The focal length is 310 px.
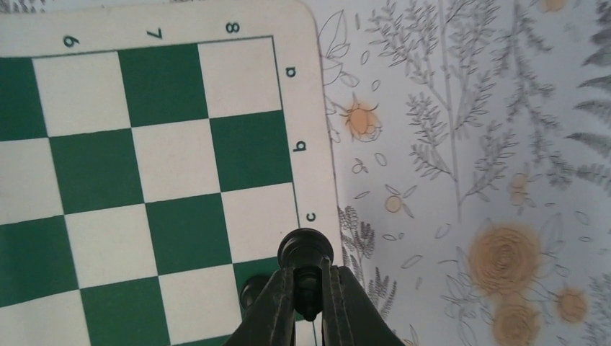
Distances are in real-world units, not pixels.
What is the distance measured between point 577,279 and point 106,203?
10.68 inches

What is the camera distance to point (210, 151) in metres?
0.154

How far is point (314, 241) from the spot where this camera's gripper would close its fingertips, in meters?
0.020

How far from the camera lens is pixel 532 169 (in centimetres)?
18.0

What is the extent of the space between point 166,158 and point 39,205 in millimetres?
63

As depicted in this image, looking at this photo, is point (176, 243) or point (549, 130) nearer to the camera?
point (176, 243)

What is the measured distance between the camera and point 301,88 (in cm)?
15.9

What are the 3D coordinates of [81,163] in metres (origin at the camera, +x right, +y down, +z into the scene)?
(-0.108, -0.006, 0.147)

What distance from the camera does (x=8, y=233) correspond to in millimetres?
144

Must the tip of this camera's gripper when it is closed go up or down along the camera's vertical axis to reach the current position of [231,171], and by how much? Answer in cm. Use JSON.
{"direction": "up", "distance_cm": 3.6}

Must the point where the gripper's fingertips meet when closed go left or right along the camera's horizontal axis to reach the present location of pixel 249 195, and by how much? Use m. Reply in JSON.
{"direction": "left", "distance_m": 0.031}

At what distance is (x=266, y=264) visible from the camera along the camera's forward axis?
0.530 feet

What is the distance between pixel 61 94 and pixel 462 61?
0.204m

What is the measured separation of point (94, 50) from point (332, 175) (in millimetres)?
130

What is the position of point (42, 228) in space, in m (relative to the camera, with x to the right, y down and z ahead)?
(-0.126, 0.025, 0.146)

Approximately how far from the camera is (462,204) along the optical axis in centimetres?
17.5

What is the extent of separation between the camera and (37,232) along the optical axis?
5.73 inches

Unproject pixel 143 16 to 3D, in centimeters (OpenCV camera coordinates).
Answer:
(-7.8, -7.6, 14.6)

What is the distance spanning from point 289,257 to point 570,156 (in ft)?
0.607

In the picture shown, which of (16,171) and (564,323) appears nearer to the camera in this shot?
(16,171)

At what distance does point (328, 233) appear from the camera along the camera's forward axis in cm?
16.5

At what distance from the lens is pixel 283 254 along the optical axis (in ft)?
0.360

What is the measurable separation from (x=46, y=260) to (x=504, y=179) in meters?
0.244

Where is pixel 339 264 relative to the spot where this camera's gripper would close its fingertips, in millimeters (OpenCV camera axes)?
(16, 14, 71)

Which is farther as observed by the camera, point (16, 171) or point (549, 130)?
point (549, 130)
